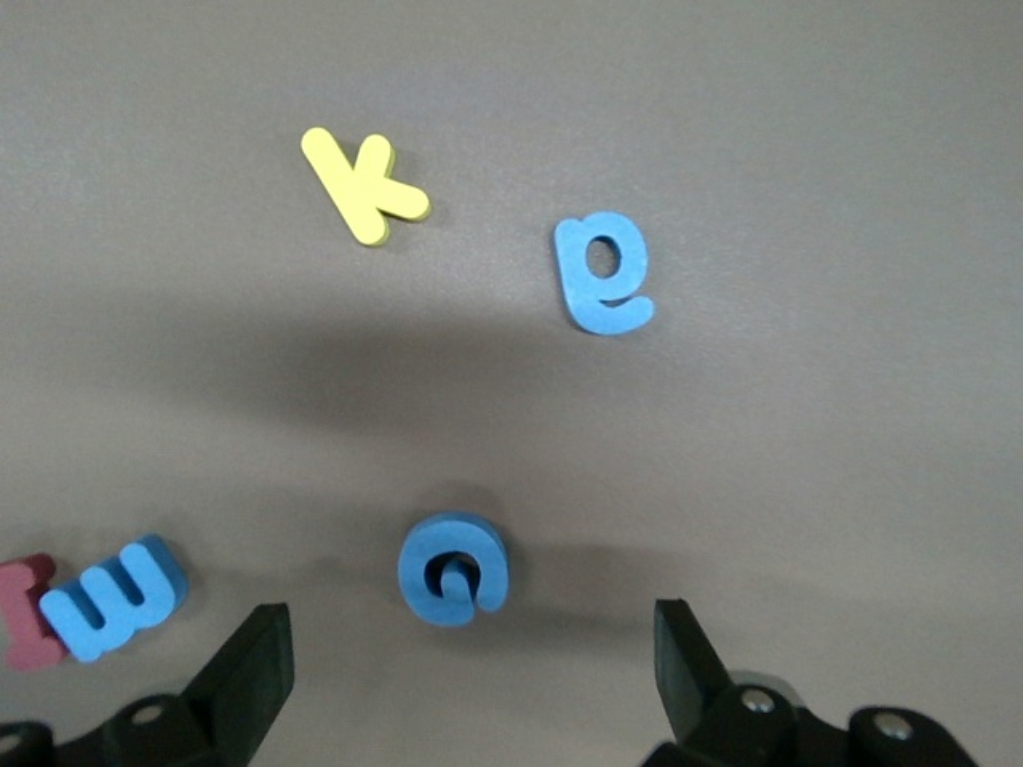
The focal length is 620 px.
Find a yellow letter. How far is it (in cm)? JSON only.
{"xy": [365, 186], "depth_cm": 16.3}
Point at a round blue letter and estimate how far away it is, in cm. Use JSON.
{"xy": [454, 569], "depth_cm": 17.8}
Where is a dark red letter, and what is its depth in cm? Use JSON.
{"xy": [24, 612], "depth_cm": 17.7}
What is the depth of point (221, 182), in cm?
17.0
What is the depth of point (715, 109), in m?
0.169
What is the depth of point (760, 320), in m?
0.176
